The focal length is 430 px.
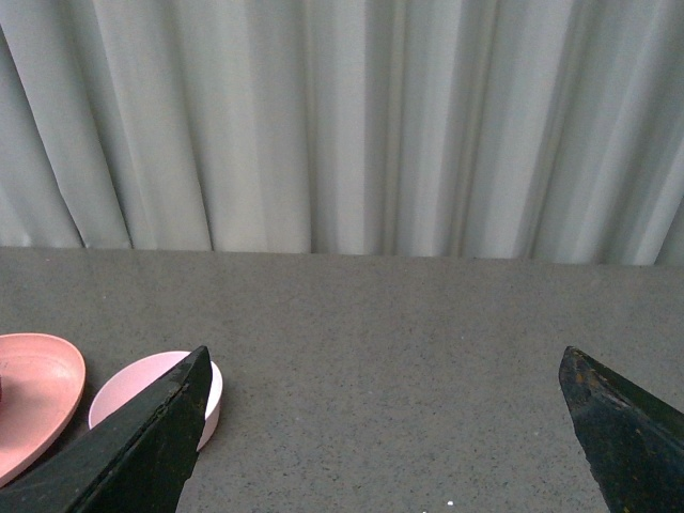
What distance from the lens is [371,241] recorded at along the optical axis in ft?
2.409

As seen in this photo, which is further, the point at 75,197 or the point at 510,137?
the point at 75,197

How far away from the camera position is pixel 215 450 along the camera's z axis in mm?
405

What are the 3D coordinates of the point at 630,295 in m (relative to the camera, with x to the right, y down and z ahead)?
(0.424, 0.050, 0.623)

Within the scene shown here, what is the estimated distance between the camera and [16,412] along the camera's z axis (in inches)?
17.26

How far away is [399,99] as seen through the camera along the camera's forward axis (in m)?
0.639

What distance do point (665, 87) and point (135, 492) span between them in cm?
76.8

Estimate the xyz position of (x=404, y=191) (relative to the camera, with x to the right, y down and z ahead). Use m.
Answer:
(0.103, -0.116, 0.708)

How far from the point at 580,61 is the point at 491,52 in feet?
0.417

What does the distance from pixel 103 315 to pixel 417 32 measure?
23.09 inches

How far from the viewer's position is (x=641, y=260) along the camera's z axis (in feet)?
2.327

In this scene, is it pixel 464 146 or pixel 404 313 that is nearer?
pixel 404 313

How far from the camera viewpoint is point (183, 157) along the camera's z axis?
657 millimetres

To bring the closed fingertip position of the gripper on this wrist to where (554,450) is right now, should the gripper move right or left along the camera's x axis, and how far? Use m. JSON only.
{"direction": "right", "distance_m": 0.194}

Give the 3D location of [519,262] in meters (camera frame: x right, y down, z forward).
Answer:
(0.294, 0.001, 0.703)

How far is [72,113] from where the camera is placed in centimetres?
61.7

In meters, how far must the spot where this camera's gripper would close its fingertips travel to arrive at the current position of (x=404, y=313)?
0.491

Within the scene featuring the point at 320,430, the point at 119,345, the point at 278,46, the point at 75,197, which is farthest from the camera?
the point at 75,197

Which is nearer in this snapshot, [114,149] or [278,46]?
[278,46]

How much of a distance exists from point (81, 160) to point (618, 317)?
818 millimetres

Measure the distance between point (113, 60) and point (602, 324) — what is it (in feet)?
2.442

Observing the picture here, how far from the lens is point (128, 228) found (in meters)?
0.746

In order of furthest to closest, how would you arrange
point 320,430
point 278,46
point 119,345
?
point 278,46, point 119,345, point 320,430

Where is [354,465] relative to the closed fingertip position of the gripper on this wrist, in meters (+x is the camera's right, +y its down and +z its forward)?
(0.003, 0.166, 0.291)

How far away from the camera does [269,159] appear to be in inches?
25.61

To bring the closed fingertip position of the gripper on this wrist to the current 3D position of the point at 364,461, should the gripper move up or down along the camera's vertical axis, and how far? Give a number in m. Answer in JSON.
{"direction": "down", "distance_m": 0.164}

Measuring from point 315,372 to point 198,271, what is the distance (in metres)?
0.295
